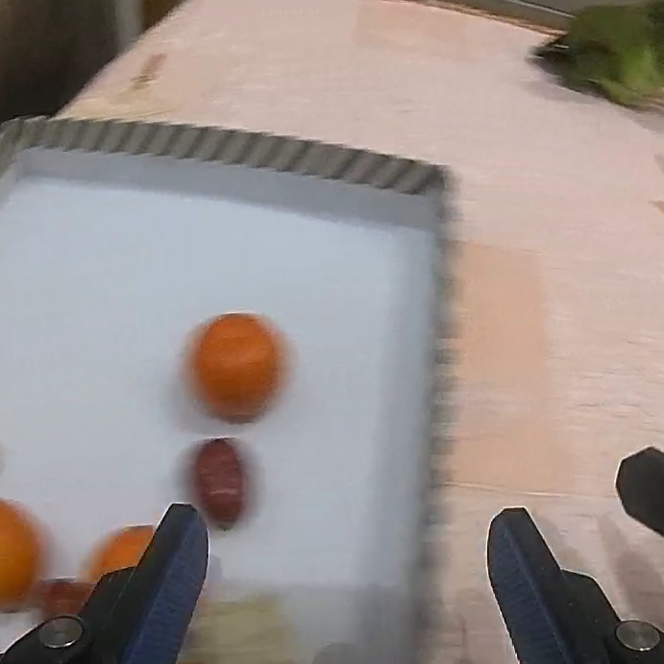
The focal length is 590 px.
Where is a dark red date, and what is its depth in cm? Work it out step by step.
Location: (221, 479)
Endpoints: (219, 438), (219, 528)
Apparent size = 528 - 438 = 90 px
Actual size ~ 2.8 cm
Depth = focal length * actual size / apparent size = 590 * 2.8 / 90 = 18.4 cm
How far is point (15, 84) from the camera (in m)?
0.451
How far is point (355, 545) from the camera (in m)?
0.181
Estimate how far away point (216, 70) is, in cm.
37.8
